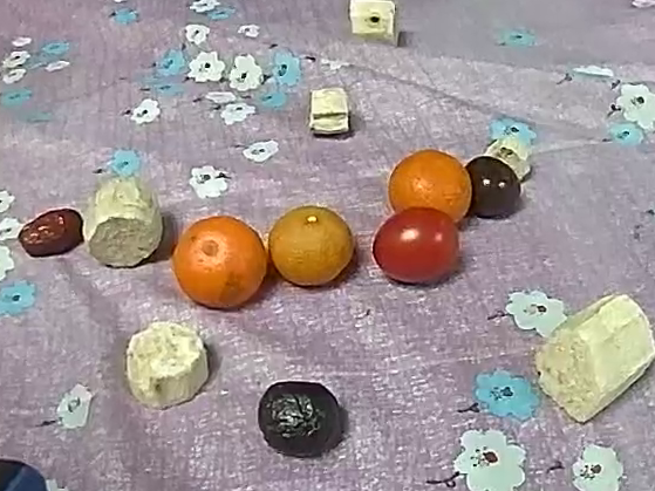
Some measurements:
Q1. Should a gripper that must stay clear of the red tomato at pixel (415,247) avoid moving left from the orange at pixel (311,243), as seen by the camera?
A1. no

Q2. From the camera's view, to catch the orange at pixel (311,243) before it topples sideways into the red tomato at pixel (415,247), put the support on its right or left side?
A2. right

